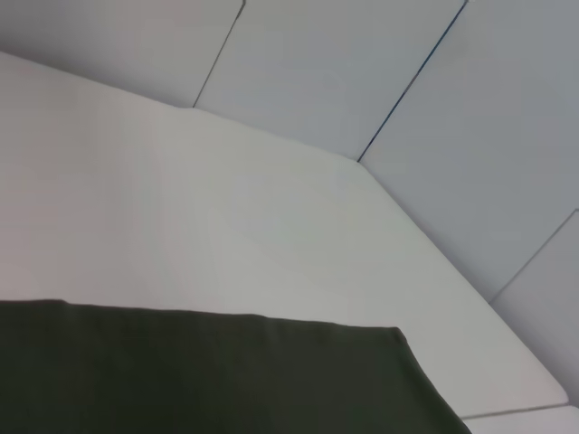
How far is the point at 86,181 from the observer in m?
0.573

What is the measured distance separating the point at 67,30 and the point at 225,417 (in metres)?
0.570

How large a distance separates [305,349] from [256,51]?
21.07 inches

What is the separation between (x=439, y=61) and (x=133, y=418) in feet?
2.882

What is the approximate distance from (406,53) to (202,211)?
1.902 ft

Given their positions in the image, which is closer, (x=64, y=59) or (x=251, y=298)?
(x=251, y=298)

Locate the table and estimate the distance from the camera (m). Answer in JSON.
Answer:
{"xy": [226, 217], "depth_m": 0.668}

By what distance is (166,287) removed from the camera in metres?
0.504

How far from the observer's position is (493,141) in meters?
0.941

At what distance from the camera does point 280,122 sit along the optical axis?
998mm

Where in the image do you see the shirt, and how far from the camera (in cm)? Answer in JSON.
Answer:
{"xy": [207, 376], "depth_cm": 43.9}

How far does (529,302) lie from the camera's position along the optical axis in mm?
870

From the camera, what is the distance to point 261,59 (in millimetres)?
901

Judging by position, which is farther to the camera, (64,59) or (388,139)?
(388,139)

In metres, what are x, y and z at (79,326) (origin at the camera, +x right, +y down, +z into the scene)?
(-0.151, 0.078, 0.410)

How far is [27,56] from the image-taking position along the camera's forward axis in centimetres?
73.3

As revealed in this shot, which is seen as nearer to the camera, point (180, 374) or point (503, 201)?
point (180, 374)

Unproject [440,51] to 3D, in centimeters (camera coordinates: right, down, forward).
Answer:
(29.1, -31.7, 103.4)

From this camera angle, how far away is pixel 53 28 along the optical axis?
73.0 centimetres
